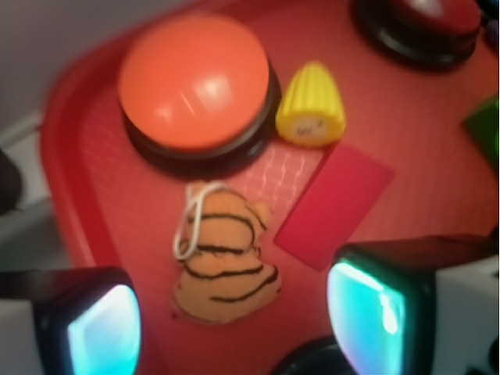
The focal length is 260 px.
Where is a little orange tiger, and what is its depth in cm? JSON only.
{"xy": [227, 261], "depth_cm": 10.6}
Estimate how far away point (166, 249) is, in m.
0.135
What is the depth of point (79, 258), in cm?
12.2
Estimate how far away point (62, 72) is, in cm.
14.1
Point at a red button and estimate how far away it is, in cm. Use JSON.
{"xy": [426, 23], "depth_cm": 12.3}
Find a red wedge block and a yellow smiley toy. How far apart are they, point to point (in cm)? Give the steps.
Red wedge block: pixel (337, 205), depth ≈ 12.2 cm
Yellow smiley toy: pixel (311, 105), depth ≈ 11.4 cm
Offset in the image plane ≈ 4.7 cm
Depth offset = 12.2 - 11.4 = 0.8 cm
Total distance = sqrt(offset in the image plane^2 + depth offset^2) = sqrt(4.7^2 + 0.8^2) = 4.8 cm
